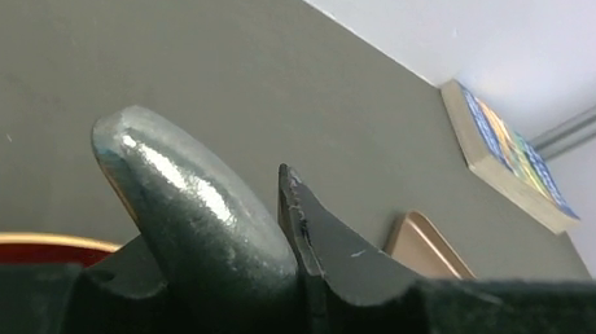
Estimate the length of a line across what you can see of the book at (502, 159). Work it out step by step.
Real span ≈ 21.5 cm
Endpoints: (446, 108), (574, 223)
Span in pixels = √((574 − 446)² + (223 − 108)²) = 172 px
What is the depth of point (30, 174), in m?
0.203
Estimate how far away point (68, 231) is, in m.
0.200
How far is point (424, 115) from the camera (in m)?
0.551
